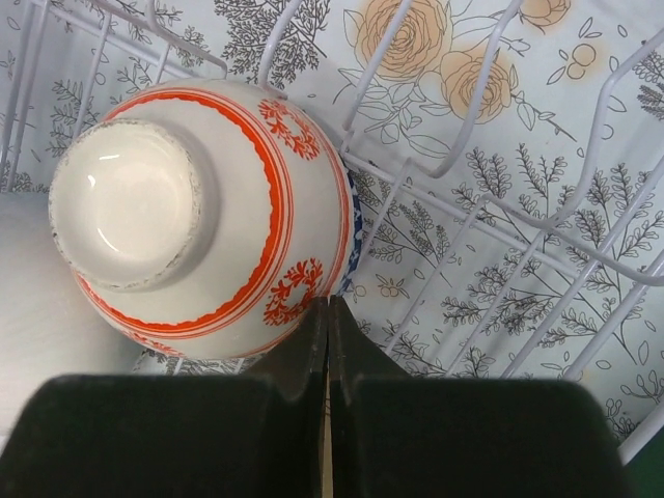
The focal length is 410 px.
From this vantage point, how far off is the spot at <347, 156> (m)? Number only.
0.194

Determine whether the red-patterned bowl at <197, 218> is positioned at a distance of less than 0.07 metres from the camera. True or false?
False.

